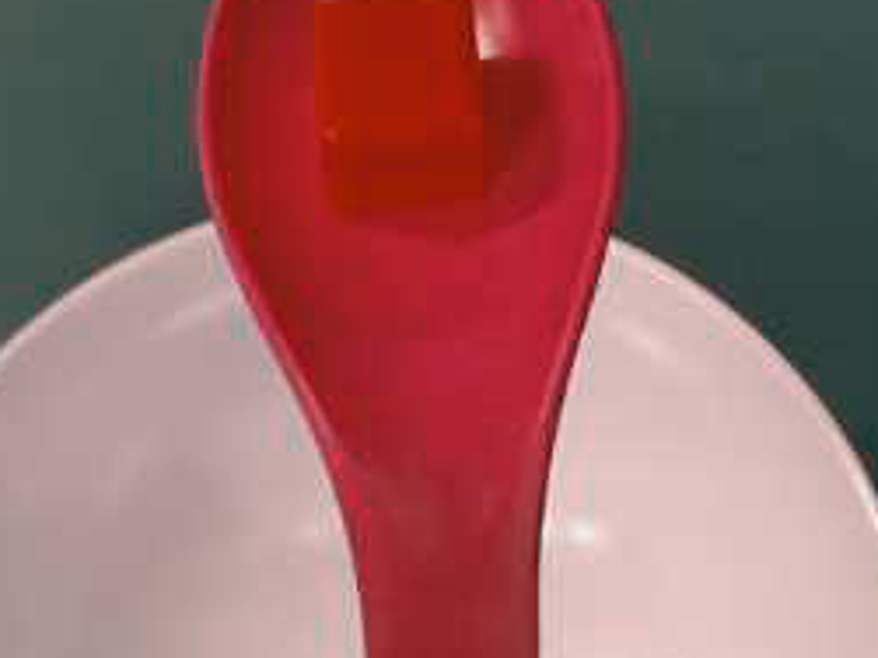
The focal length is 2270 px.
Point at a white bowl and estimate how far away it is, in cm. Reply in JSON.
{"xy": [40, 621], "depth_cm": 35.8}
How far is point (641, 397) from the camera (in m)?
0.352
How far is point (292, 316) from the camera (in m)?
0.164
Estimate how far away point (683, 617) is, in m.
0.359
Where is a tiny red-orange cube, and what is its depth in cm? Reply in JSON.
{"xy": [404, 96], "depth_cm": 16.3}
